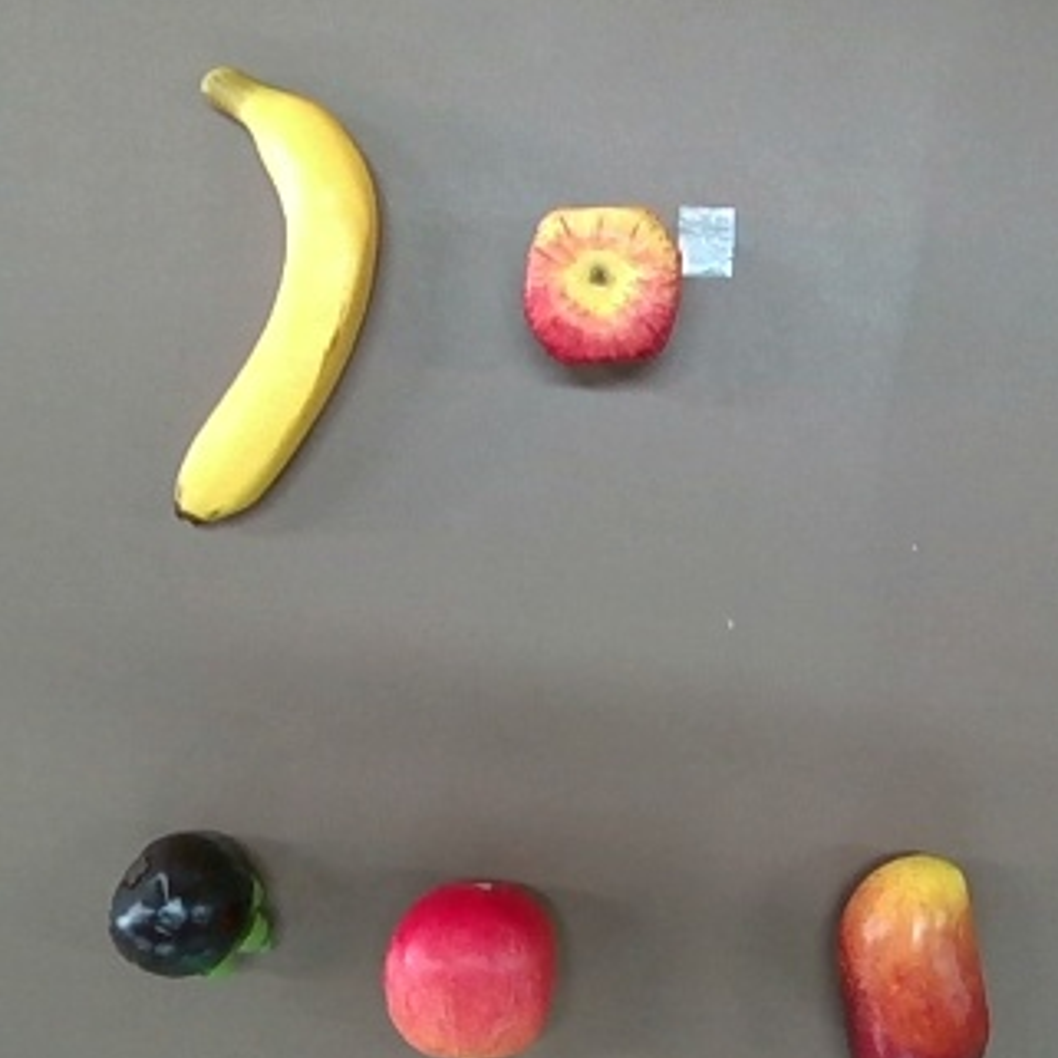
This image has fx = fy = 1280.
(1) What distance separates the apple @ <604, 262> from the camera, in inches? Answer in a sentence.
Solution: The camera is separated from the apple @ <604, 262> by 19.6 inches.
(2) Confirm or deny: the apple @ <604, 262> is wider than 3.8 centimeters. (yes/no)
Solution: yes
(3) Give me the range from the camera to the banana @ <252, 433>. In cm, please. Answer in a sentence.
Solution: The banana @ <252, 433> appears at a camera distance of 54.0 centimeters.
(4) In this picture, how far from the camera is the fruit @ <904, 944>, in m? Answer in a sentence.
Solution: The range from the camera to the fruit @ <904, 944> is 0.555 meters.
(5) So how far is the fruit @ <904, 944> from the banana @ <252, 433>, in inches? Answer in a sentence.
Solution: The Euclidean distance from the fruit @ <904, 944> to the banana @ <252, 433> measures 14.0 inches.
